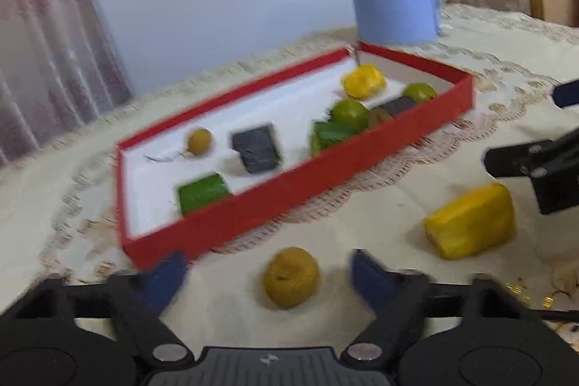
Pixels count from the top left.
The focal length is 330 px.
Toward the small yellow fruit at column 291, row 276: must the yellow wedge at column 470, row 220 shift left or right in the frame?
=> left
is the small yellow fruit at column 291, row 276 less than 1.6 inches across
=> yes
